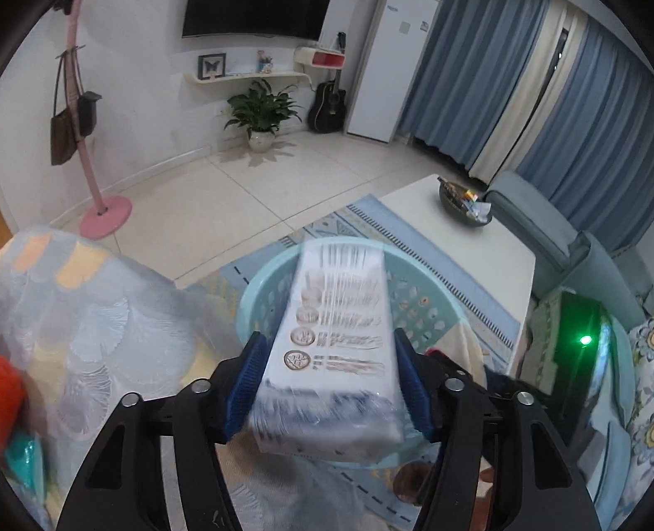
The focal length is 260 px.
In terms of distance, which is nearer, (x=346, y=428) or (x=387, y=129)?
(x=346, y=428)

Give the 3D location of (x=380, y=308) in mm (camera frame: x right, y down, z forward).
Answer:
(25, 20, 117)

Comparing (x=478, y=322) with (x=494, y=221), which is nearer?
(x=478, y=322)

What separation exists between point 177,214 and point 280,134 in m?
1.234

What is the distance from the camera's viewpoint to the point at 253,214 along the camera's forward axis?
1.276 metres

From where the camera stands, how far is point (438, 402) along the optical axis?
6.8 cm

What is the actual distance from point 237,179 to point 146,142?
0.676 metres

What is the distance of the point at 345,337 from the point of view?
0.107 metres

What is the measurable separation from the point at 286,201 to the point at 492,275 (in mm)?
1103

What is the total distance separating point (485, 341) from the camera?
57.4 centimetres

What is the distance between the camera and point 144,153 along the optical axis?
117.6cm

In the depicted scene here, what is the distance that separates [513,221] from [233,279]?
1.492m

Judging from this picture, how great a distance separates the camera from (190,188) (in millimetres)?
1311

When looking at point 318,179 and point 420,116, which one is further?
point 420,116

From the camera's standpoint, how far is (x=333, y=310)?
11.6cm

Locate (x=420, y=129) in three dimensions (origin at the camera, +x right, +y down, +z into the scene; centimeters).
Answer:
(92.7, -136.8, 217.4)

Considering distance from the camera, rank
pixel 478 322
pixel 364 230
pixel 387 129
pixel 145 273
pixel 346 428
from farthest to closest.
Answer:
pixel 387 129 > pixel 364 230 > pixel 478 322 > pixel 145 273 > pixel 346 428

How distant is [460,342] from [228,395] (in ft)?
0.930

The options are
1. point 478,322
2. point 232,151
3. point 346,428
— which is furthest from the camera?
point 232,151

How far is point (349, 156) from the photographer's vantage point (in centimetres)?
193.5

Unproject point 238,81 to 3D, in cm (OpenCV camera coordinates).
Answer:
(-59.8, -124.5, 131.8)

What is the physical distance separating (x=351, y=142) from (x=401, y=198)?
152.4 centimetres

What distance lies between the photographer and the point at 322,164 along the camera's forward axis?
1756 mm
